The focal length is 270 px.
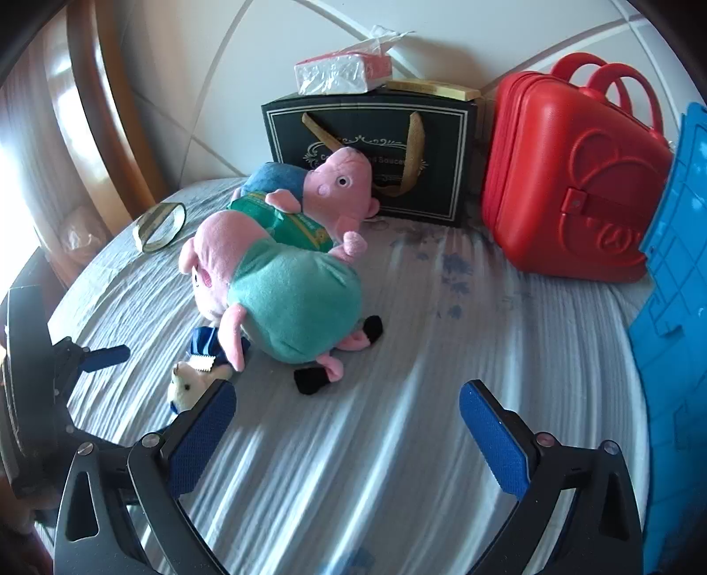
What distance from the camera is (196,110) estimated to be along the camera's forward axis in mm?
445

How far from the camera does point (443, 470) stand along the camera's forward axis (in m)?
0.175

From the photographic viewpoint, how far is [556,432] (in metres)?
0.173

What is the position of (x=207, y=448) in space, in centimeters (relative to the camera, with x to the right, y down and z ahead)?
(-5.2, 5.4, 8.1)

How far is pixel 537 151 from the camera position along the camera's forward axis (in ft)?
0.572

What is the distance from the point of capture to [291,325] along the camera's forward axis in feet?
0.656

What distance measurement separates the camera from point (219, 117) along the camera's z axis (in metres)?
0.452

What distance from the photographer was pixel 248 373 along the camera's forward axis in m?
0.248

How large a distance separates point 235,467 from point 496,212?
0.373 m

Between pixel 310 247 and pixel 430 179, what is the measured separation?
17.7 centimetres

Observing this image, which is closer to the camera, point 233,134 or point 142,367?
point 142,367

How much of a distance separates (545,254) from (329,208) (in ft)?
0.842

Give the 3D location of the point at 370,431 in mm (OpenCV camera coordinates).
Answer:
(18, 104, 204)

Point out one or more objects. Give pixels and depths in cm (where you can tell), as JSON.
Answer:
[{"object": "black gift box", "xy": [442, 133], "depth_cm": 25.9}, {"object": "red case", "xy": [570, 177]}, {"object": "blue plastic container", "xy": [676, 310]}, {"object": "smaller pig plush", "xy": [336, 177], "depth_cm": 30.4}]

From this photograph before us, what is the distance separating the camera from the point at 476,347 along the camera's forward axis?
240 mm

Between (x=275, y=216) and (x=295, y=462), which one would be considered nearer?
(x=295, y=462)

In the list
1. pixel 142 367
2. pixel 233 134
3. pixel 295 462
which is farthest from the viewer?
pixel 233 134

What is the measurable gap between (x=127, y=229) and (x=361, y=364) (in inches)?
26.35
